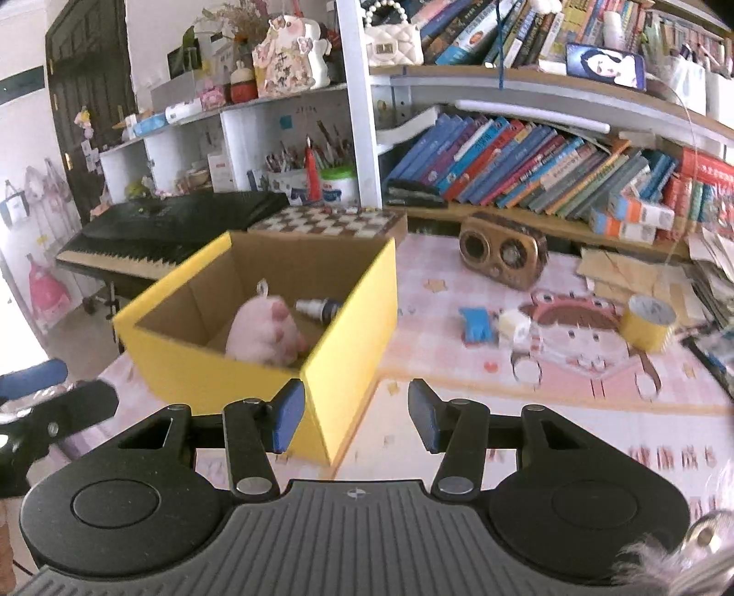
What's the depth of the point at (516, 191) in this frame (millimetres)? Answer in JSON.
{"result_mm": 613}

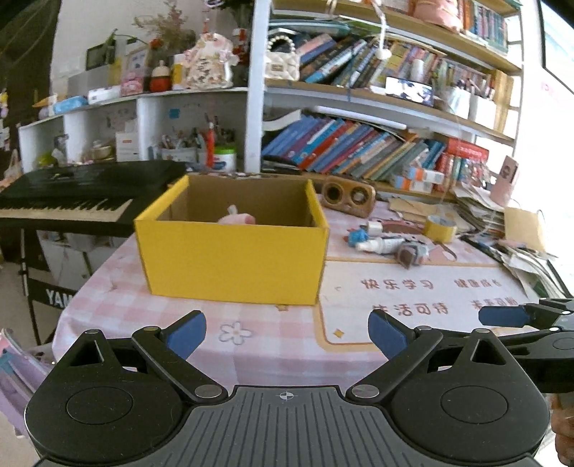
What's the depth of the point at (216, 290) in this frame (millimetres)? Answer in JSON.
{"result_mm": 340}

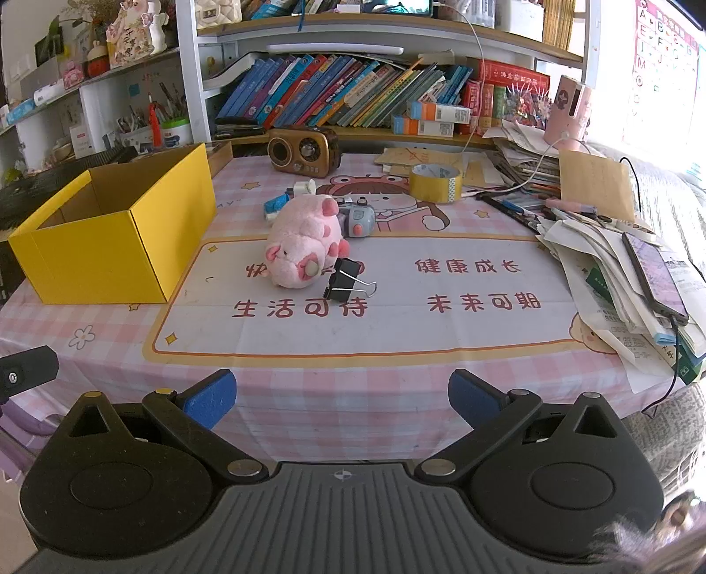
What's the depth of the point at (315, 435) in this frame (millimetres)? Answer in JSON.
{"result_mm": 289}

